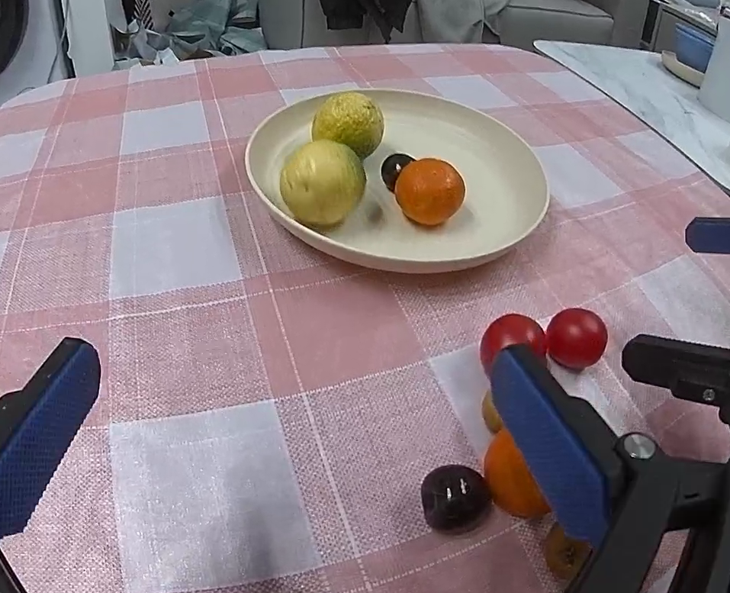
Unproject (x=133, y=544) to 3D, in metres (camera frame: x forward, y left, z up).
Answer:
(0.152, 0.085, -0.104)

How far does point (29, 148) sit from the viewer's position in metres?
0.32

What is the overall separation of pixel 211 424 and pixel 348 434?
60 millimetres

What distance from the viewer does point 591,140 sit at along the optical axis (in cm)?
40.9

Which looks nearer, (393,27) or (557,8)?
(393,27)

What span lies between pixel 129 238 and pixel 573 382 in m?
0.27

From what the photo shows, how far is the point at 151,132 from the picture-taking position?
0.35m

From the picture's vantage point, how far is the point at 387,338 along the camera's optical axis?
9.40 inches

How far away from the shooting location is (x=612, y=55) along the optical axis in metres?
0.94

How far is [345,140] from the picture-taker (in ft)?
0.98

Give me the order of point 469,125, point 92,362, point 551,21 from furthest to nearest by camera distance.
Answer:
point 551,21
point 469,125
point 92,362

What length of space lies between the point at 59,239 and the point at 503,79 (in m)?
0.48

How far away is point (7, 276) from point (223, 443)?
0.582 ft

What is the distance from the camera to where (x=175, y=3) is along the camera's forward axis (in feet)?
4.94

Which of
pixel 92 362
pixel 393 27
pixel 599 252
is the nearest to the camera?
pixel 92 362

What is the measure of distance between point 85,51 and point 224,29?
56.5 cm

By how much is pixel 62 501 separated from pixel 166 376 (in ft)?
0.26

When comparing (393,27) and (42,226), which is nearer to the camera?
(42,226)

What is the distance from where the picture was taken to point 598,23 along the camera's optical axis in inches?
52.10

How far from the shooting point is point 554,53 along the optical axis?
875 mm

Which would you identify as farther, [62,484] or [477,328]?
[477,328]

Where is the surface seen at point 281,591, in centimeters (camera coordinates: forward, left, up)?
(15.1, 2.6, -11.4)

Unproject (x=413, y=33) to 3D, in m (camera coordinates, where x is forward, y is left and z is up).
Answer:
(1.160, -0.157, 0.722)
